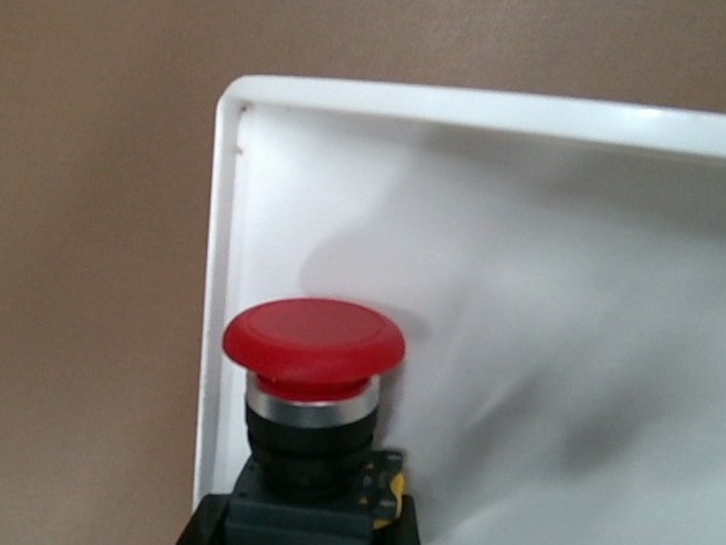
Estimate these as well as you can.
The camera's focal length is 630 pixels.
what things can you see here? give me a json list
["red mushroom push button", "white tray", "brown surface"]
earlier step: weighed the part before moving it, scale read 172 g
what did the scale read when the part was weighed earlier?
the scale read 172 g.
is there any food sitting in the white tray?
no, there's no food in the tray.
Give the depth of the spot at x=584, y=448 relative to the camera. [inches]
6.0
Compare the spot at x=543, y=52 with the spot at x=472, y=357: which one is closer to the camera?
spot at x=472, y=357
whats closer to the camera the spot at x=357, y=28 or the spot at x=64, y=270
spot at x=357, y=28
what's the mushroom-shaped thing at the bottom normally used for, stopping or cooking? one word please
stopping
How far is the red cap at x=313, y=343 from me, looking through this camera, in inches?
5.1
